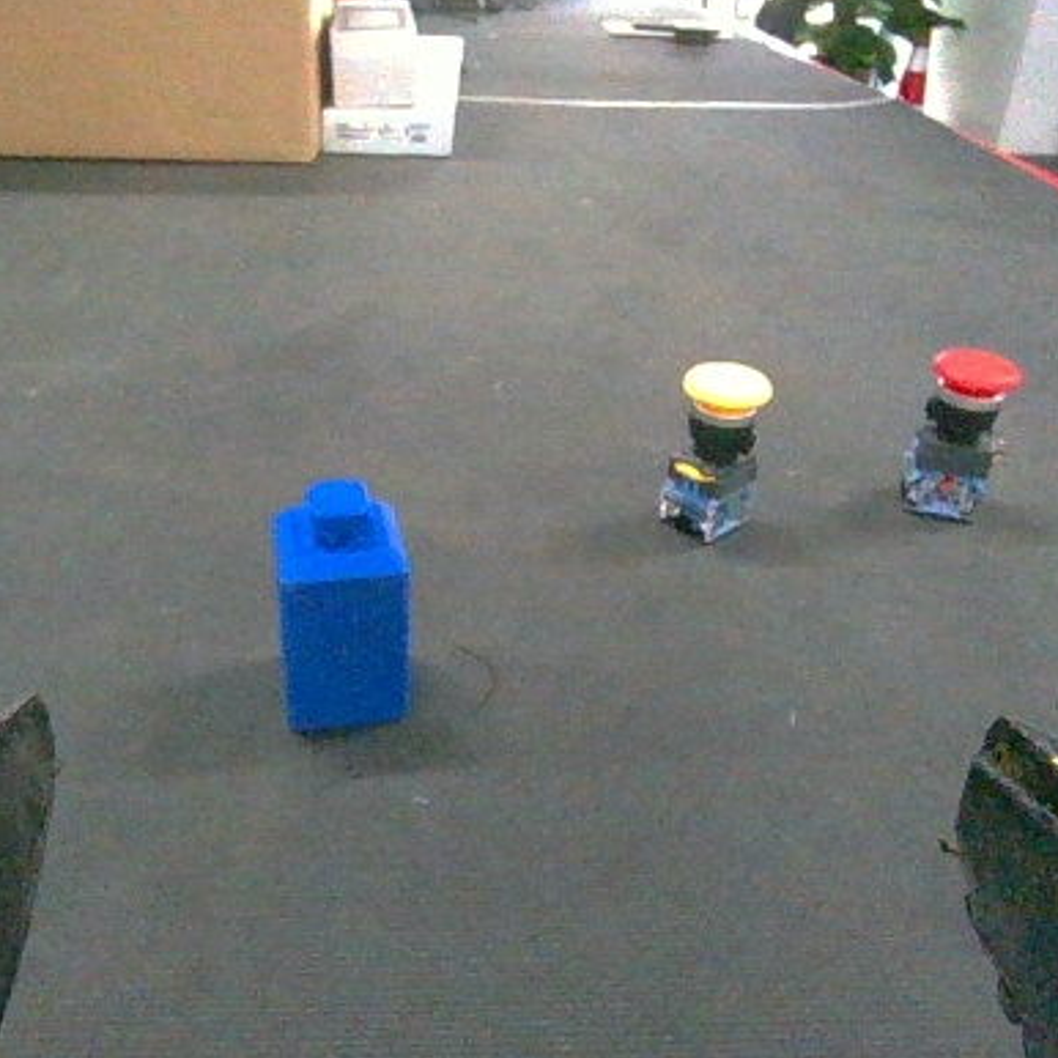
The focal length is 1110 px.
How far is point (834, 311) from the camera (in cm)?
81.8
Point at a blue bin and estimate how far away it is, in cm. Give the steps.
Pixel: (338, 544)
Opposite edges: (337, 480), (353, 723)
Apparent size = sqrt((353 - 337)^2 + (723 - 480)^2) = 244 px
Real size: about 9.3 cm
Distance = focal length * real size / apparent size = 1110 * 9.3 / 244 = 42.3 cm
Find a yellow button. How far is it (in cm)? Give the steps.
Pixel: (733, 393)
Opposite edges: (683, 390), (771, 390)
Apparent size = 771 - 683 = 88 px
Real size: about 3.9 cm
Distance = focal length * real size / apparent size = 1110 * 3.9 / 88 = 49.2 cm
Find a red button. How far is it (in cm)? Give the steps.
Pixel: (977, 374)
Opposite edges: (936, 374), (1023, 374)
Apparent size = 1023 - 936 = 87 px
Real size: about 4.3 cm
Distance = focal length * real size / apparent size = 1110 * 4.3 / 87 = 54.9 cm
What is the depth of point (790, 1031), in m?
0.32
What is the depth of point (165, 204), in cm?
102.4
